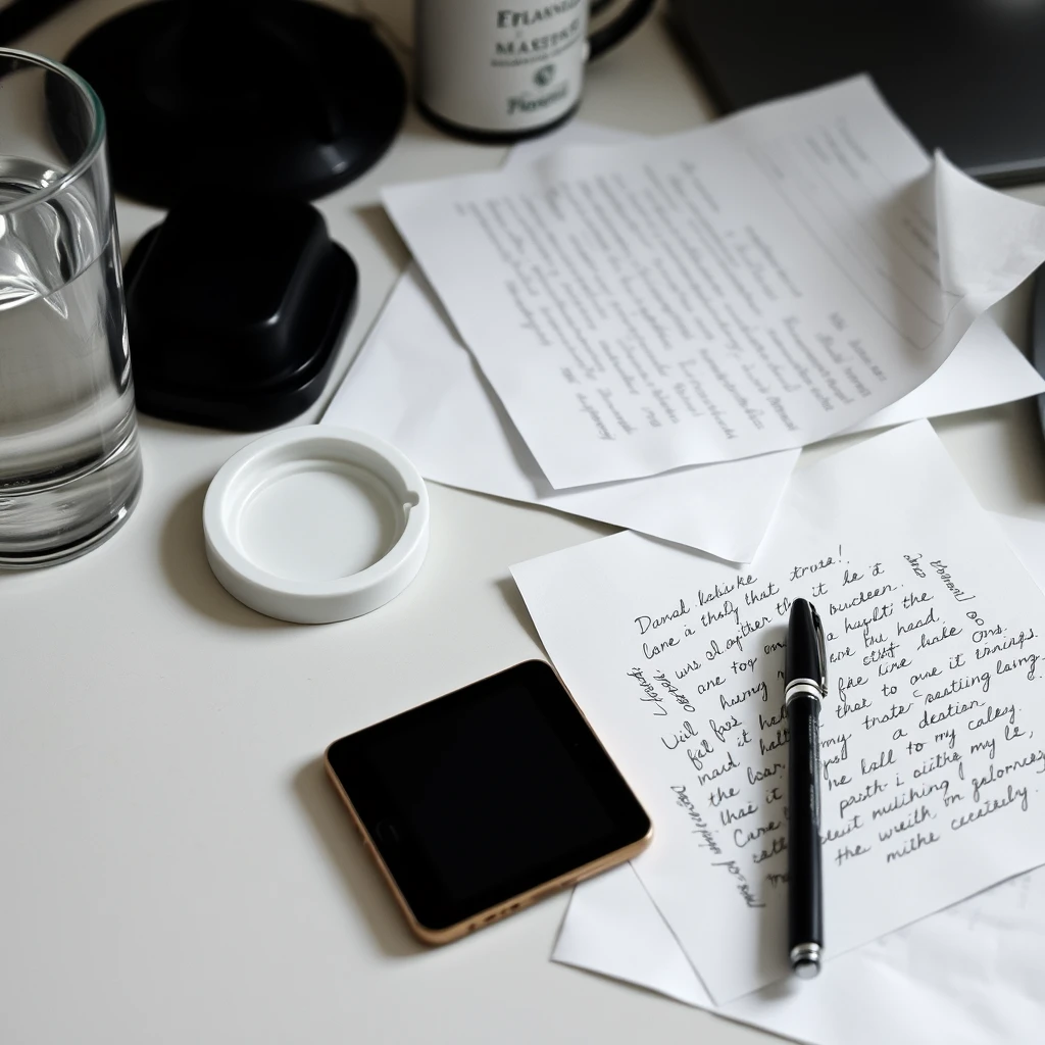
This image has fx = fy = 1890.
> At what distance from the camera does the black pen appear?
approx. 65.5 centimeters
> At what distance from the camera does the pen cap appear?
approx. 68.7 centimeters
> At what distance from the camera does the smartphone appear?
approx. 64.9 centimeters
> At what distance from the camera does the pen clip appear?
approx. 69.1 centimeters
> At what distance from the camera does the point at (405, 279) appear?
approx. 83.0 centimeters
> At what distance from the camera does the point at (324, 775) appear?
approx. 66.6 centimeters
